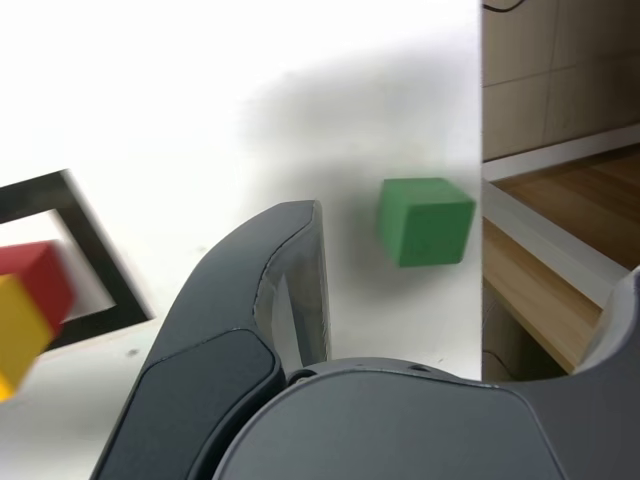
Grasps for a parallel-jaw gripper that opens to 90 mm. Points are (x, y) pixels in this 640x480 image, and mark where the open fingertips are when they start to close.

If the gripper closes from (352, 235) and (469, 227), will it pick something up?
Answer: Yes

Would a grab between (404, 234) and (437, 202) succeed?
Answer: No

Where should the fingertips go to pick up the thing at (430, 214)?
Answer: [[378, 261], [466, 172]]

